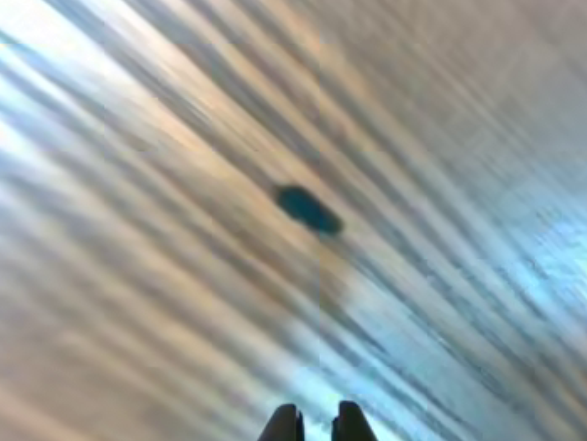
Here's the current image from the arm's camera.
**For the log: distance between pixel (51,17) and pixel (56,248), in centimeters? A rough figure will do.**
4

**Camera-to-pixel (174,63) range, in centimeters? A rough figure will do.**
9

**Depth to pixel (51,17), please. I need it in centimeters. A rough figure will do.**
8

**Judging from the image, how far is pixel (74,76) from pixel (534,233), in centimeters? A rough figure will do.**
8

**What depth does the camera see pixel (365,76) at, in centimeters? A rough figure will do.**
9

